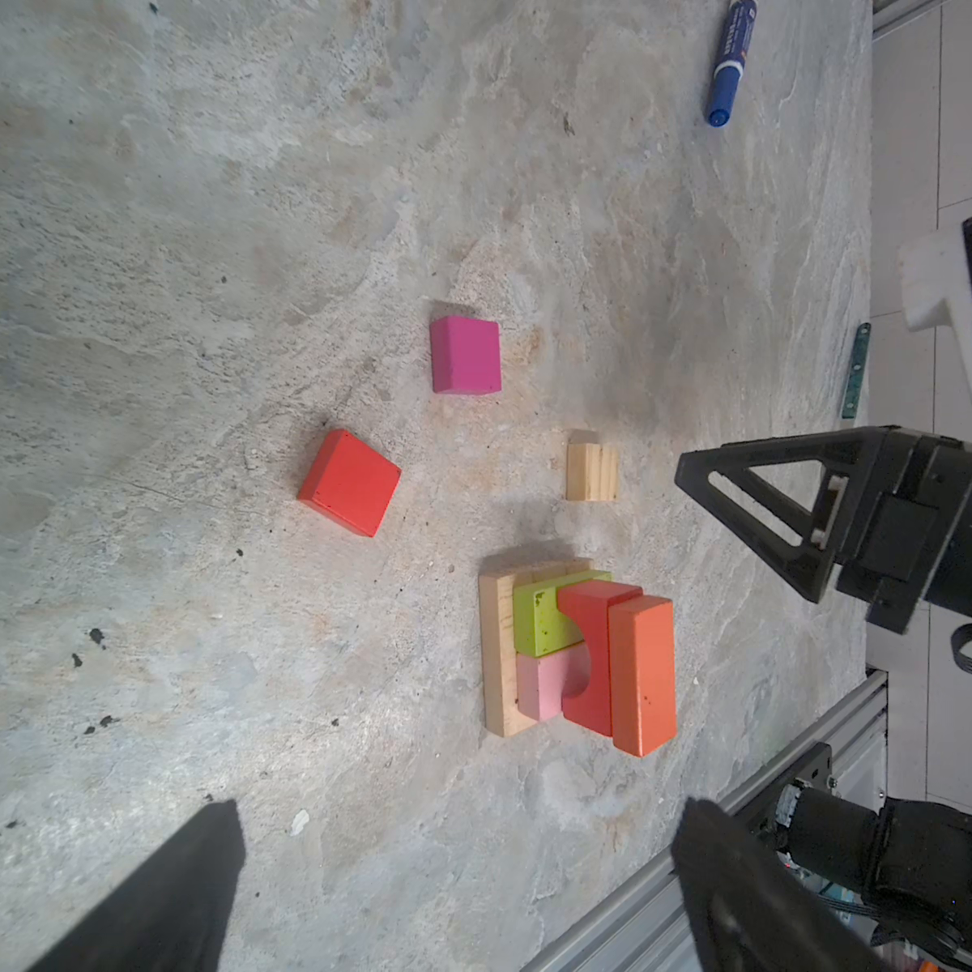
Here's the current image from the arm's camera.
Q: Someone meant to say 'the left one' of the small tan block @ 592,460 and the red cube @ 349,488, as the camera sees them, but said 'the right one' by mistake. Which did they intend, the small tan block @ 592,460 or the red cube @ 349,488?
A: the red cube
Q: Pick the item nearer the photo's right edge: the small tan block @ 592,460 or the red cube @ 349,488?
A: the small tan block
